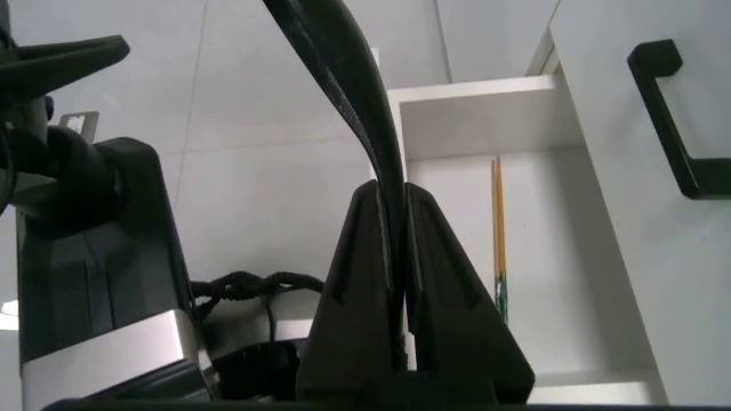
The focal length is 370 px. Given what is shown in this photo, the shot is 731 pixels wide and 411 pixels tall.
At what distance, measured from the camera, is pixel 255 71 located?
1108 millimetres

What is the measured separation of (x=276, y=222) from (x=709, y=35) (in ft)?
2.73

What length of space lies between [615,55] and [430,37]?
2.787 feet

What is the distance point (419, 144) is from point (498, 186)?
0.411 ft

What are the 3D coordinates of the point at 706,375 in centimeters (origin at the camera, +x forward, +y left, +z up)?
(22.6, -20.9, -10.6)

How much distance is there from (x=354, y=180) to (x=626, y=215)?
690 mm

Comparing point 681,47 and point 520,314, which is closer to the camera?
point 681,47

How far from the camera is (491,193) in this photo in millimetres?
510

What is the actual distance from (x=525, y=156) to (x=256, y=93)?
81.3 cm

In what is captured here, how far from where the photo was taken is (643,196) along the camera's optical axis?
0.26 m

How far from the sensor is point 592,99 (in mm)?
315

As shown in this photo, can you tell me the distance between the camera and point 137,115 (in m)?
1.11

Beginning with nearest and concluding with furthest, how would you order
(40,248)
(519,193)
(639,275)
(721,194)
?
(721,194)
(639,275)
(40,248)
(519,193)

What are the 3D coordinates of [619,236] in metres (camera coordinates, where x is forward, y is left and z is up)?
(0.294, -0.204, -0.028)

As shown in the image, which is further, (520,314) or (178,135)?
(178,135)

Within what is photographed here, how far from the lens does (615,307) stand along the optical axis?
1.436 feet

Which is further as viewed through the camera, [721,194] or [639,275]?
[639,275]

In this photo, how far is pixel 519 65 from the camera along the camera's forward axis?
0.47 m

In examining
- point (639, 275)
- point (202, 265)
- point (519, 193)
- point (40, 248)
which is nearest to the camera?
point (639, 275)

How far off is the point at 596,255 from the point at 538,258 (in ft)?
0.23

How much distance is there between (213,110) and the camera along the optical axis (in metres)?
1.08

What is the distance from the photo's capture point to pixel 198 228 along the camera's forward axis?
951 millimetres

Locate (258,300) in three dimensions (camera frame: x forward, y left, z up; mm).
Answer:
(638, 179, -169)
